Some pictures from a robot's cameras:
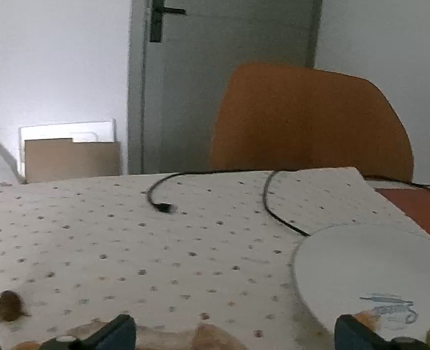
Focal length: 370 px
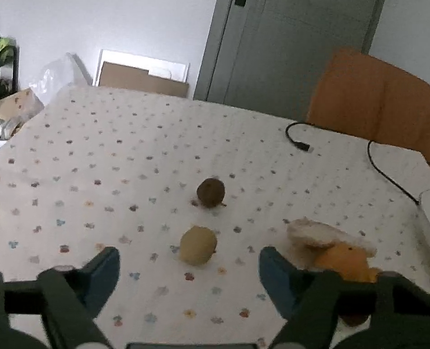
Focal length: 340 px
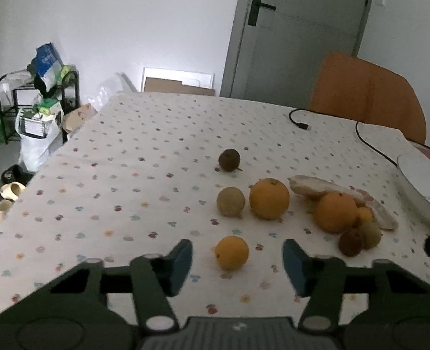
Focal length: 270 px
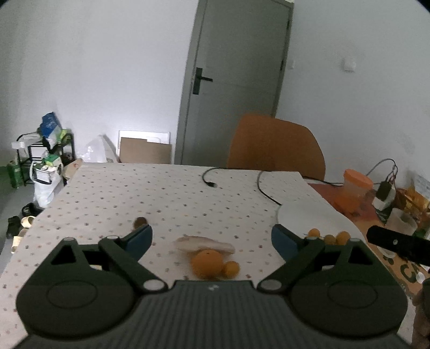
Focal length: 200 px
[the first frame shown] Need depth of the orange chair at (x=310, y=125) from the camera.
793 mm
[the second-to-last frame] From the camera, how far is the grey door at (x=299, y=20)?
1418 mm
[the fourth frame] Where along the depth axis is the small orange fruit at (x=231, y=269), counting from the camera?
249 mm
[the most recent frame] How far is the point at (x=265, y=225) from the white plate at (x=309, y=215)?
113 mm
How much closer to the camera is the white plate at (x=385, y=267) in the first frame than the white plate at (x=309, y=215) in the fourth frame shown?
66 mm
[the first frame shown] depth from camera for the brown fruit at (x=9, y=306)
249 mm
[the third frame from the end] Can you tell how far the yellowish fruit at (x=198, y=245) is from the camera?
227 mm
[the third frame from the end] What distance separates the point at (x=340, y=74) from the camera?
720 mm
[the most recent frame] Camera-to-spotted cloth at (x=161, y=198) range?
403 mm
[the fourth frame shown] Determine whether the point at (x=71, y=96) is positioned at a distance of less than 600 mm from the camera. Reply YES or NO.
NO
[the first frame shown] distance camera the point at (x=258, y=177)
550 mm
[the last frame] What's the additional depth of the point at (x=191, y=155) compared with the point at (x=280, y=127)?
940 mm
